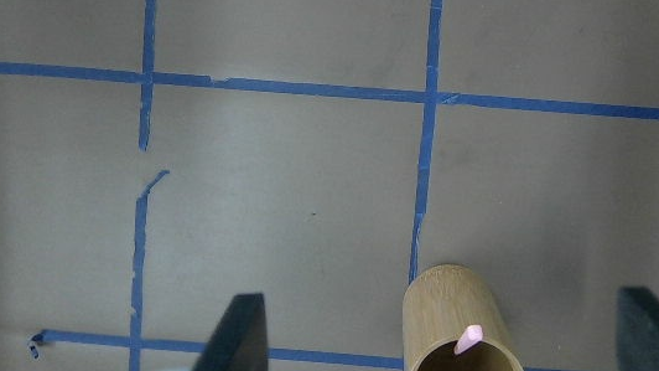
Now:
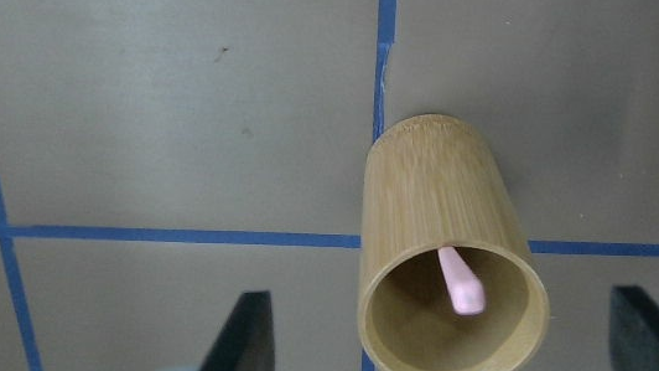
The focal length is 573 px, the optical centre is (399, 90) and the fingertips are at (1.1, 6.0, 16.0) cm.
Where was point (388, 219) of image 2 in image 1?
[425, 326]
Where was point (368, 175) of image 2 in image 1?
[407, 304]
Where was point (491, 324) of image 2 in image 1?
out of view
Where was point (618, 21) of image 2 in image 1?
[574, 204]
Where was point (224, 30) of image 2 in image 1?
[314, 201]
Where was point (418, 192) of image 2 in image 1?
[443, 310]
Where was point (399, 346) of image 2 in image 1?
out of view
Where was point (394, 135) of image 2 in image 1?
[425, 277]
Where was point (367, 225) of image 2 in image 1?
[408, 334]
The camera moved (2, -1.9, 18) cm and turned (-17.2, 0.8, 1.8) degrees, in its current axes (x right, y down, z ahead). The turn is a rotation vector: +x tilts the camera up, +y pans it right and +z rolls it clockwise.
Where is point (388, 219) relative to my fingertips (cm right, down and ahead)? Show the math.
Same point in image 1: (425, 326)
Lens distortion: small
Without the rotation = (425, 326) rotated by (17.2, -0.8, -1.8) degrees = (420, 141)
Disparity in y = 141 - 219 = -78 px
Pixels from centre = 141 - 90 = 51 px
Depth = (focal length × move down - pixels from centre × move ahead) / disparity = (573 × (-1.9) - 51 × 18) / (-78) = (-1088.7 - 918) / (-78) = -2006.7 / (-78) = 25.7 cm
Right of the camera = (x - centre x) × depth / focal length = (388 - 399) × 25.7 / 573 = -0.5 cm
Down from the camera = (y - centre y) × depth / focal length = (219 - 90) × 25.7 / 573 = 5.8 cm
From the fingertips = (right, down, depth) - fingertips = (-0.5, 5.8, 25.7) - (1.1, 6.0, 16.0) = (-1.6, -0.2, 9.7) cm
Between the fingers? no
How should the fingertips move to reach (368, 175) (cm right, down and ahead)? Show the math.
Same point in image 1: (407, 304)
Lens distortion: small
Without the rotation = (407, 304) rotated by (17.2, -0.8, -1.8) degrees = (402, 123)
Disparity in y = 123 - 175 = -52 px
Pixels from centre = 123 - 90 = 33 px
Depth = (focal length × move down - pixels from centre × move ahead) / disparity = (573 × (-1.9) - 33 × 18) / (-52) = (-1088.7 - 594) / (-52) = -1682.7 / (-52) = 32.4 cm
Right of the camera = (x - centre x) × depth / focal length = (368 - 399) × 32.4 / 573 = -1.8 cm
Down from the camera = (y - centre y) × depth / focal length = (175 - 90) × 32.4 / 573 = 4.8 cm
From the fingertips = (right, down, depth) - fingertips = (-1.8, 4.8, 32.4) - (1.1, 6.0, 16.0) = (-2.9, -1.2, 16.4) cm
Between the fingers? no
